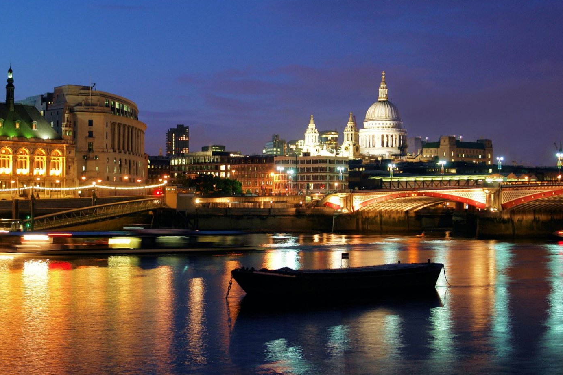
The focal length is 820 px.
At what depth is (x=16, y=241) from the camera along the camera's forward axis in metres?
78.3

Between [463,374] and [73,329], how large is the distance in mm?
16961

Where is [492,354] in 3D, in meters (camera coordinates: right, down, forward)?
(7.78, 6.14, 30.39)

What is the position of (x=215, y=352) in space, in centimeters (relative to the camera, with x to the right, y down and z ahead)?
(-246, 614, 3045)

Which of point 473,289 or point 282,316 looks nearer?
point 282,316

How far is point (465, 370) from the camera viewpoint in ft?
90.8

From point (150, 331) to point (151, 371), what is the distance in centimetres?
742

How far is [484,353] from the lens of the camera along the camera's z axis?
30.5m

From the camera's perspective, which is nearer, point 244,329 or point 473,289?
point 244,329

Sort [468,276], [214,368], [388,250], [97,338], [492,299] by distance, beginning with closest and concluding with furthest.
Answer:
[214,368], [97,338], [492,299], [468,276], [388,250]

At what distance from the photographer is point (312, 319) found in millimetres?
37576

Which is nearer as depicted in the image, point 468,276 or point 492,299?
point 492,299

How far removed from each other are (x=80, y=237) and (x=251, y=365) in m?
50.5

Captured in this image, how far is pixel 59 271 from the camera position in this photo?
2276 inches

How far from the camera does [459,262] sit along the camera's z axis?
6615 cm

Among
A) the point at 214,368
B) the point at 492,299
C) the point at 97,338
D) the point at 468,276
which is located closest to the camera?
the point at 214,368

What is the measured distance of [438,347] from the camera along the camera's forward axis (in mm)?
31441

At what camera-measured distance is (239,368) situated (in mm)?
27907

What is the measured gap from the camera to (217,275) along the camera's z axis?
183 feet

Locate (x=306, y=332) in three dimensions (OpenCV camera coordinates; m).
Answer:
(1.06, 6.08, 34.38)

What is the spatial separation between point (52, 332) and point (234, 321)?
25.9 ft

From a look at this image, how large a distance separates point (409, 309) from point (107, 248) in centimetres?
4032

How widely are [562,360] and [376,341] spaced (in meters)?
7.05
